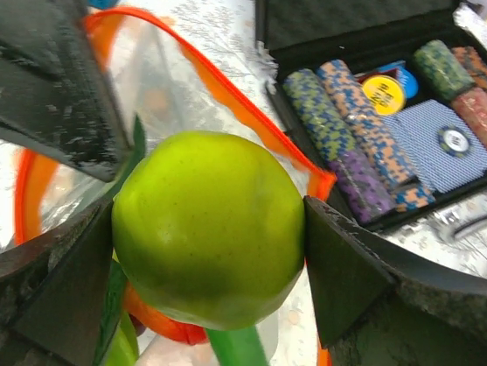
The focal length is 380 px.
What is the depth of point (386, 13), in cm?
46.2
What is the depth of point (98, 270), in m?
0.123
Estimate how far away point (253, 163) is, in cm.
11.6
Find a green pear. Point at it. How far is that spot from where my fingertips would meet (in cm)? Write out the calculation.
Where the fingertips would meet: pixel (207, 206), depth ≈ 14.9 cm
Green pear: pixel (210, 226), depth ≈ 10.7 cm
Forward = object depth - fingertip depth = 10.7 - 14.9 = -4.2 cm
Right of the fingertips ≈ 0.1 cm
Down from the fingertips ≈ 0.0 cm
Distance = √(forward² + right² + down²) = √((-4.2)² + 0.1² + 0.0²) = 4.2 cm
